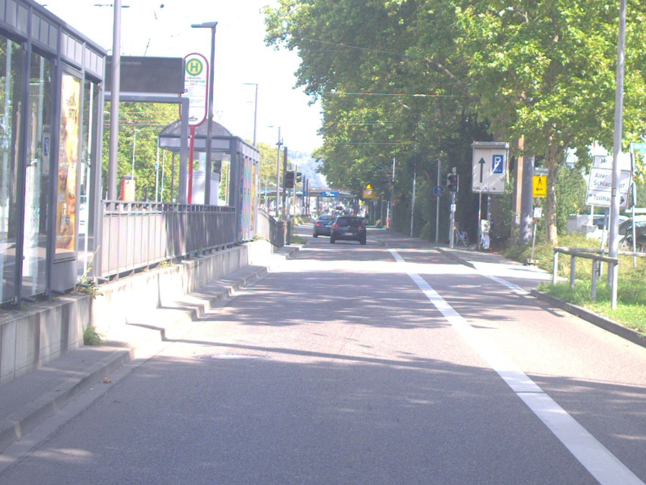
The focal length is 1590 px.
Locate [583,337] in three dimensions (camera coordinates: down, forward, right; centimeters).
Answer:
(106, 1774, 291)

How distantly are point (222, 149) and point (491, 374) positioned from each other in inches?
735

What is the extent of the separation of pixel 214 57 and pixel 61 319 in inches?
667

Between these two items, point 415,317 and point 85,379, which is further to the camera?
point 415,317

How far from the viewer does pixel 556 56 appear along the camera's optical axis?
44.9 m

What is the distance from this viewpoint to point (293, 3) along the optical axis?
217ft

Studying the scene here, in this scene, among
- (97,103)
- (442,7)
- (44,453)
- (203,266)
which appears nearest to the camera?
(44,453)

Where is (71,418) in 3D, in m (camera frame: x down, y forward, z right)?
(1.21, 11.05, -1.74)

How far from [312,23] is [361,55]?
3.67m

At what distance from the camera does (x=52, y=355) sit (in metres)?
13.5

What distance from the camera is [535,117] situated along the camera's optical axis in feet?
149

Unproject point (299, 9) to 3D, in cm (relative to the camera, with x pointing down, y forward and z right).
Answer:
(-945, 6505, -96)

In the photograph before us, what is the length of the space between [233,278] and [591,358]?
14784 mm

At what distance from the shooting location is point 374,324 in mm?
20093

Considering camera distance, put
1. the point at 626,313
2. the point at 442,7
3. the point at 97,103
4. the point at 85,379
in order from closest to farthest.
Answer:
the point at 85,379 < the point at 97,103 < the point at 626,313 < the point at 442,7

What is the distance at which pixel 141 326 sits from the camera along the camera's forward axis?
17499mm

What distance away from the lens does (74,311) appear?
14.4 meters

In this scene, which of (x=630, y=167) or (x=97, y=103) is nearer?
(x=97, y=103)

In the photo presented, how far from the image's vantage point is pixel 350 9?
198ft

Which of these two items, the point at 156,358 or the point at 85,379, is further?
the point at 156,358

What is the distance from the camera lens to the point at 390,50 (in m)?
60.3

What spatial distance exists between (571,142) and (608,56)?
14.0ft

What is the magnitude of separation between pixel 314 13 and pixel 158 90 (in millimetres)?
38200
